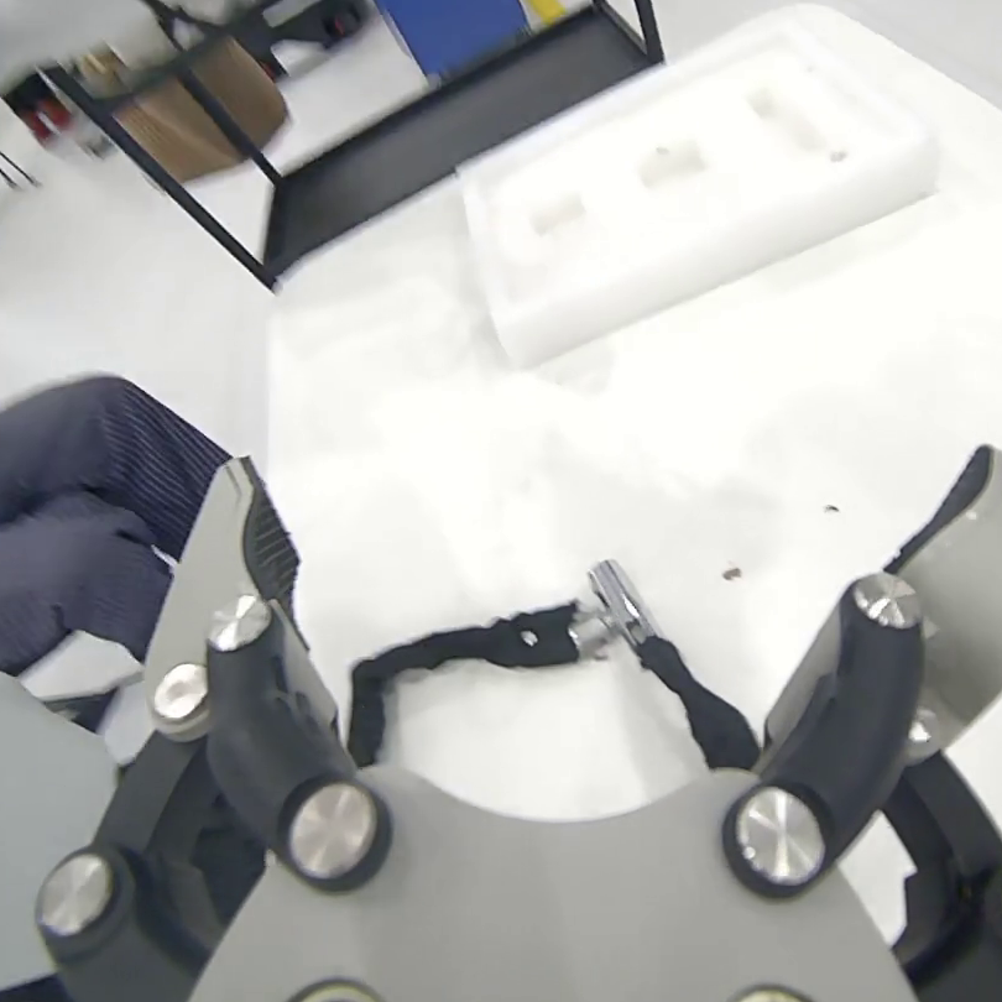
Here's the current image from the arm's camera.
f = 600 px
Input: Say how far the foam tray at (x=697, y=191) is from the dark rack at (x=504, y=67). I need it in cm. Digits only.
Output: 86.9
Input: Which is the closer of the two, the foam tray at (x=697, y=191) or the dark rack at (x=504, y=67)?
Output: foam tray
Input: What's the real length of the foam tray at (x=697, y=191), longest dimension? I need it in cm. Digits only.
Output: 30.5
